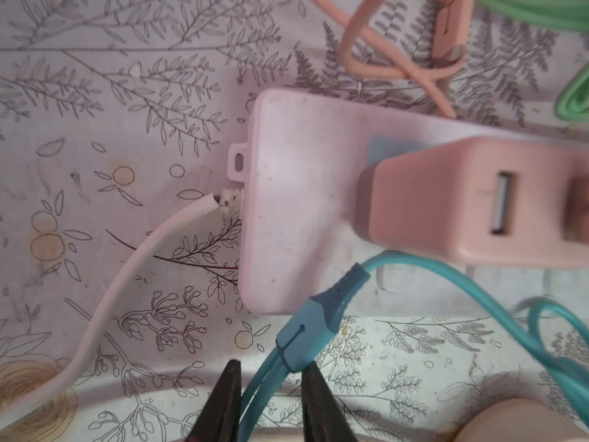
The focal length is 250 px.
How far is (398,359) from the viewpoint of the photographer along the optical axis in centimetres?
14.0

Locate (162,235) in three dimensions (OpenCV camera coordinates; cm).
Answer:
(-5.5, 0.6, 9.7)

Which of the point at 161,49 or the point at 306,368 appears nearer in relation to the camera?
the point at 306,368

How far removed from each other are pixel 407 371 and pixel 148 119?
17.9 centimetres

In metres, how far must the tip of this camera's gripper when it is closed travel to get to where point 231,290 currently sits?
0.040

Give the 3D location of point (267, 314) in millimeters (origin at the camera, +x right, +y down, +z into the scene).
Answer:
(-11, 33, 91)

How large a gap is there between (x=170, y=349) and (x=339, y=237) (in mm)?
91

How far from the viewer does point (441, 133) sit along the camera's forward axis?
10.7 cm

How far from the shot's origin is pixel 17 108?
9.2 centimetres

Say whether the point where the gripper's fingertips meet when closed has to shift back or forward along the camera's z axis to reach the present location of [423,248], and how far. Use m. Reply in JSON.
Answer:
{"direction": "back", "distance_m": 0.028}

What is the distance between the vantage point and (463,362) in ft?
0.497

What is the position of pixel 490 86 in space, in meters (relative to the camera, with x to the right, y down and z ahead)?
(0.107, -0.069, 0.150)

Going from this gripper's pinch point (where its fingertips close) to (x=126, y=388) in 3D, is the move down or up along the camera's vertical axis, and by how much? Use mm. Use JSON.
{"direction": "down", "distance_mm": 17}

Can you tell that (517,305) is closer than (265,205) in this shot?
No

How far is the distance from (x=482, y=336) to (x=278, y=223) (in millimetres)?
147

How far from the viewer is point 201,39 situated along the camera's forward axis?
0.110m

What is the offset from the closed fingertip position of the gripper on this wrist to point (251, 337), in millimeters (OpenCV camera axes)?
(-13, -1, 28)

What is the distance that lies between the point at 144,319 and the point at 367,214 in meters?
0.105

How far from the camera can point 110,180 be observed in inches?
3.99

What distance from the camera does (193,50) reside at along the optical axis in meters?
0.109

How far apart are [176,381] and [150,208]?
77 millimetres

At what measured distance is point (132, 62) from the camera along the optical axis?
0.103 meters

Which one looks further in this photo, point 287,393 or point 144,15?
point 287,393

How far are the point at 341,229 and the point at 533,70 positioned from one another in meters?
0.155

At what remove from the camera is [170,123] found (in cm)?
10.7
